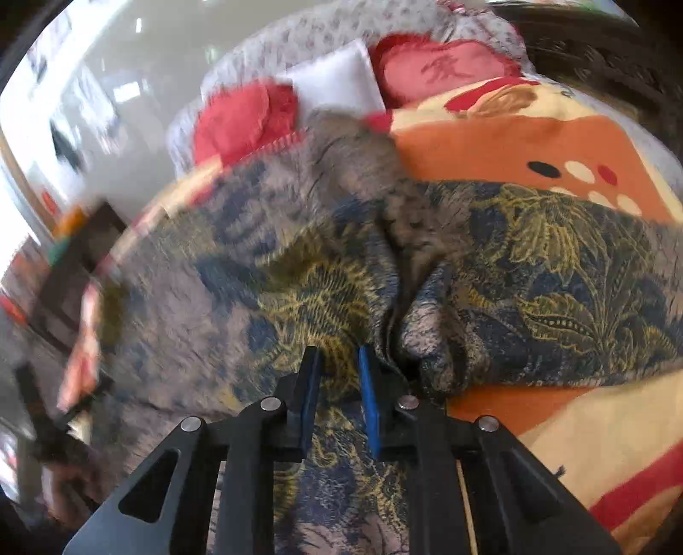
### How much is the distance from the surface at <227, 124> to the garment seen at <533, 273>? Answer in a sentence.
The garment seen at <533, 273> lies at a distance from the surface at <227, 124> of about 73.7 cm.

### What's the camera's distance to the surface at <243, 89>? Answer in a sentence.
The surface at <243, 89> has a depth from the camera of 52.3 cm.

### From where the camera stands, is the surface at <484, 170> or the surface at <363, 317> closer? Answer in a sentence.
Measured from the camera, the closer of the surface at <484, 170> and the surface at <363, 317> is the surface at <363, 317>.

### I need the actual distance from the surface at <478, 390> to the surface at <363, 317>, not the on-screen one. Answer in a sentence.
The actual distance between the surface at <478, 390> and the surface at <363, 317> is close to 6.5 cm.

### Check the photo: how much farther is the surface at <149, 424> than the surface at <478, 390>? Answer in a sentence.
The range offset of the surface at <149, 424> beyond the surface at <478, 390> is 5.5 cm.

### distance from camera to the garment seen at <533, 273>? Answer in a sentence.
In camera coordinates, the garment seen at <533, 273> has a depth of 11.9 cm.

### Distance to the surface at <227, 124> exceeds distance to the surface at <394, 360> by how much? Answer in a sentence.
With the surface at <394, 360> set to zero depth, the surface at <227, 124> sits at 45.5 cm.

